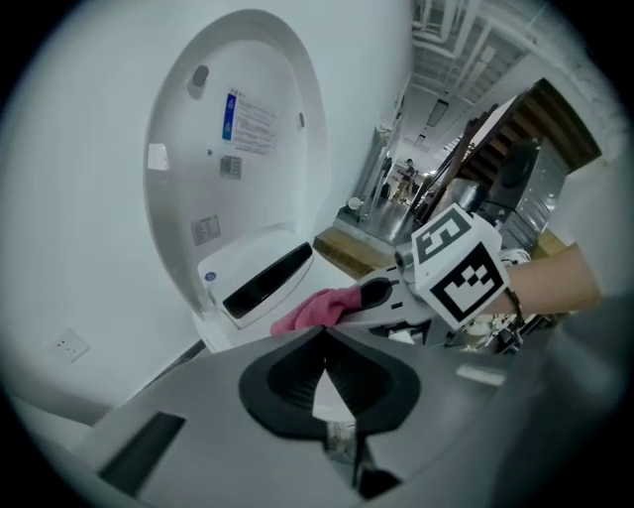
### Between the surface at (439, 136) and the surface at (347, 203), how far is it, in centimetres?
391.7cm

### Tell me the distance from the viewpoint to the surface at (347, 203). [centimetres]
157.8cm

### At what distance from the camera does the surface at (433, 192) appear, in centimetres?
261.5cm

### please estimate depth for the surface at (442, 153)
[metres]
3.333m

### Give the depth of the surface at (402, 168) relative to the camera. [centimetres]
414.3cm

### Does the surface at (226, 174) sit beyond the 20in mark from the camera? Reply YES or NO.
NO

